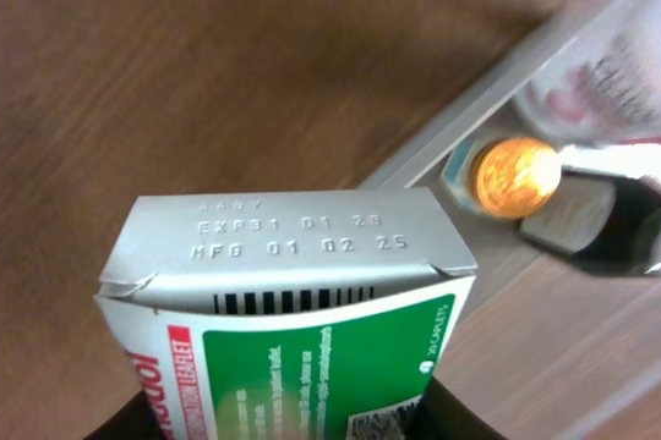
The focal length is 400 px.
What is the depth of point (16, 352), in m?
0.271
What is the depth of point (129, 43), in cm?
23.6
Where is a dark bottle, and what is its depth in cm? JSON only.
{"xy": [605, 218], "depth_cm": 17.6}
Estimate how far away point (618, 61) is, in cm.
15.1
